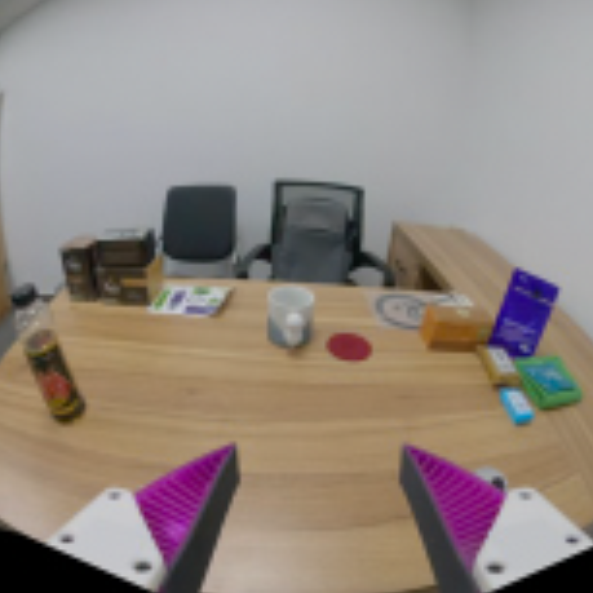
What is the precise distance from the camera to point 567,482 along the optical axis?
35.0 centimetres

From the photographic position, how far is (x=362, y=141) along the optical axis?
1.73 metres

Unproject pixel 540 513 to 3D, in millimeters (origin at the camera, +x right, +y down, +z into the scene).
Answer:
(71, 63, 64)

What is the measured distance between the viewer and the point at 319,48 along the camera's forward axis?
146.0cm

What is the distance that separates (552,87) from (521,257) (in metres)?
0.81

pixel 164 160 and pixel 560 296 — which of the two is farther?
pixel 164 160

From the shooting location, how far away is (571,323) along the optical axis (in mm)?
844

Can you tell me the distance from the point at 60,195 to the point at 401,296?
7.097 feet

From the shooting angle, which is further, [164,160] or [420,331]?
[164,160]

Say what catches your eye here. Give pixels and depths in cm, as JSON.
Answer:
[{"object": "box", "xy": [110, 269], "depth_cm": 70.6}, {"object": "white grey mug", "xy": [288, 327], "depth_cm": 60.1}, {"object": "red round coaster", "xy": [350, 346], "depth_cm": 66.5}, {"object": "label", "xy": [52, 374], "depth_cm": 38.6}, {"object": "purple standing card", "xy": [525, 308], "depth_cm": 63.0}, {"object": "long wooden table", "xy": [277, 436], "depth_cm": 46.3}]

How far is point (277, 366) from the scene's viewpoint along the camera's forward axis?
0.60 meters

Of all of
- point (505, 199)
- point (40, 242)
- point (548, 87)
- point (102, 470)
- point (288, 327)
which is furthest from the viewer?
point (40, 242)

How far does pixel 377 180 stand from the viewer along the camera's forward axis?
1.84m

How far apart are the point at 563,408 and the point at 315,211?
1198mm

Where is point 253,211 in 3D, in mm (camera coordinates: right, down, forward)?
(-250, -494, 1908)

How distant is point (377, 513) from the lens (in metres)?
0.35

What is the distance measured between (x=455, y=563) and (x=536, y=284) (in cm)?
73.8

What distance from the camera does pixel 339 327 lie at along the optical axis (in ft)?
2.39
